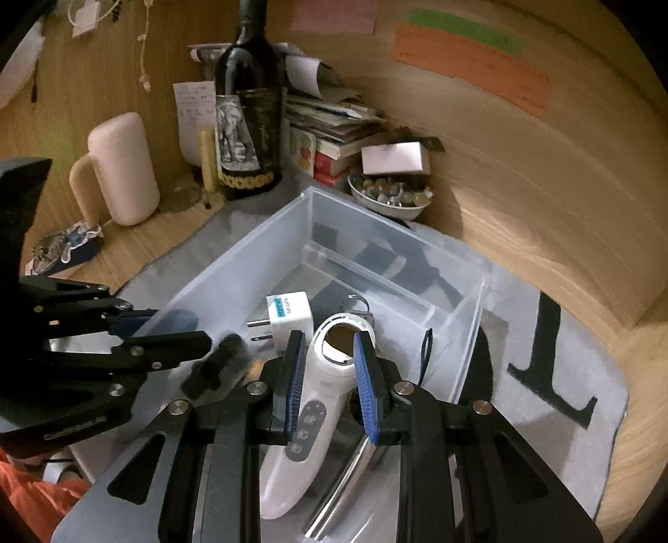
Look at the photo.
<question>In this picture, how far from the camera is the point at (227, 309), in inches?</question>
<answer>7.1</answer>
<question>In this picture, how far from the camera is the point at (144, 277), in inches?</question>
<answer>8.7</answer>
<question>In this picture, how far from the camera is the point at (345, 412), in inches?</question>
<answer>6.4</answer>
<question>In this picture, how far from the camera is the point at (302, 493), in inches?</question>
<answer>4.5</answer>
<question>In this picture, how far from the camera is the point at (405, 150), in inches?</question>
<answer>10.0</answer>
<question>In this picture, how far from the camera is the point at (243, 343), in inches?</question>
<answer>7.6</answer>
